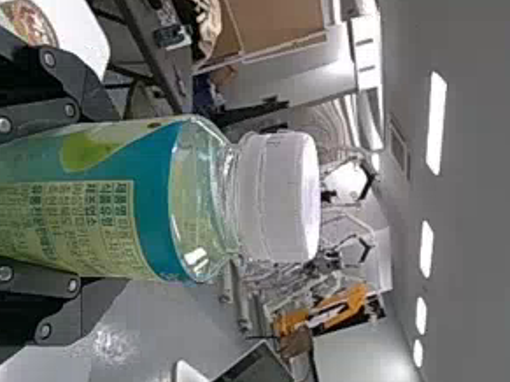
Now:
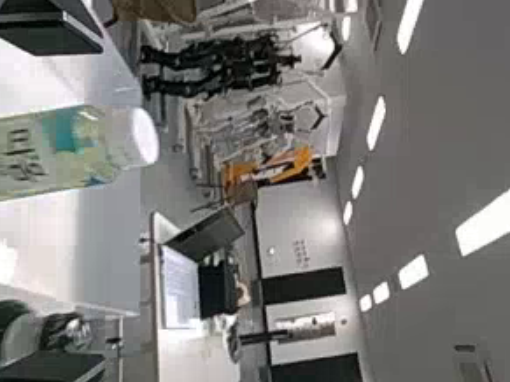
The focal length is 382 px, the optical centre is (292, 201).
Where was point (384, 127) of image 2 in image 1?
[435, 252]
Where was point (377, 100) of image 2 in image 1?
[422, 225]
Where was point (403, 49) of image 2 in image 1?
[436, 170]
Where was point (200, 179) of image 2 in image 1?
[251, 331]
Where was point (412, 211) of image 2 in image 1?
[494, 338]
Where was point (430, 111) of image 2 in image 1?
[481, 223]
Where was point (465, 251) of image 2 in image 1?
out of view
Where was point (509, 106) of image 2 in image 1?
out of view
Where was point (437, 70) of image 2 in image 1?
[476, 182]
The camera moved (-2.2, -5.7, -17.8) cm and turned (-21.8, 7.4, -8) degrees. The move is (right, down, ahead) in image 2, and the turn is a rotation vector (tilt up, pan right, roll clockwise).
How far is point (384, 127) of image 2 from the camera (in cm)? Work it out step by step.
Match in image 1: (435, 252)
Lens distortion: small
Without the rotation = (435, 252) rotated by (21.8, -7.4, 8) degrees = (384, 121)
Disparity in y = 121 - 127 = -6 px, too small to triangulate
Estimated depth ~ 561.3 cm
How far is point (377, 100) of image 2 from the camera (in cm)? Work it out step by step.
Match in image 1: (422, 225)
Lens distortion: small
Without the rotation = (422, 225) rotated by (21.8, -7.4, 8) degrees = (378, 93)
Disparity in y = 93 - 100 = -7 px, too small to triangulate
Estimated depth ~ 573.3 cm
